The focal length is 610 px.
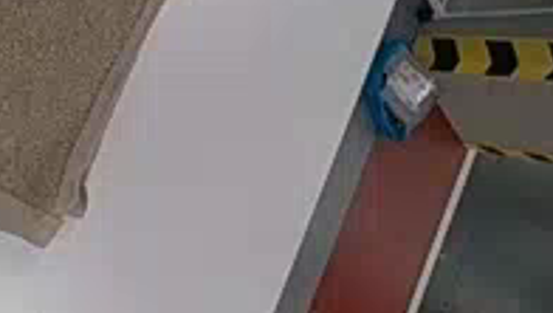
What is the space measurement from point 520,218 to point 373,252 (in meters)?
1.906

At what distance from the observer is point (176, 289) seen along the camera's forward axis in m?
0.342

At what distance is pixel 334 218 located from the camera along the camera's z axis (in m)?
2.143

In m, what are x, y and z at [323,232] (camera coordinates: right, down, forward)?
(0.148, 0.259, 2.103)

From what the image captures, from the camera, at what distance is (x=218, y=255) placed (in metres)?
0.368

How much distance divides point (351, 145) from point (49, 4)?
1.929 m

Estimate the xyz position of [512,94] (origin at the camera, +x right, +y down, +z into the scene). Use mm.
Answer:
(806, -210, 2317)

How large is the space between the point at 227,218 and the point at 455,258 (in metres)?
3.026

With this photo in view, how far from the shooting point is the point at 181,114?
1.063 ft

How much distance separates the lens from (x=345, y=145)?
210.6 cm

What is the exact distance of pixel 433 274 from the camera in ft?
9.892

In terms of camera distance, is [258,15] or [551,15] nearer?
[258,15]

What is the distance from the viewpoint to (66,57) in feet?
0.826

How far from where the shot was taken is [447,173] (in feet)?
9.460

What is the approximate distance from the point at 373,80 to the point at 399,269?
0.956 meters

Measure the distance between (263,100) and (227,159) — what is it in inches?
1.77

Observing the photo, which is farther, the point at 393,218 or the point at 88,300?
the point at 393,218

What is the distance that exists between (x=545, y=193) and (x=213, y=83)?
442.2 cm

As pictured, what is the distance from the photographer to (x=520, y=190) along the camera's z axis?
3.873 metres

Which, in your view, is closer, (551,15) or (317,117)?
(317,117)

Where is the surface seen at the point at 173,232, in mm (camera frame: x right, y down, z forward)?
(-57, 42, 333)

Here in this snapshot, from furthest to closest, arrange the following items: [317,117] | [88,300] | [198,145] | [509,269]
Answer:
[509,269], [317,117], [198,145], [88,300]

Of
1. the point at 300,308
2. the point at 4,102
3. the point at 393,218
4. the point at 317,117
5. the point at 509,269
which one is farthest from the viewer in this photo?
the point at 509,269
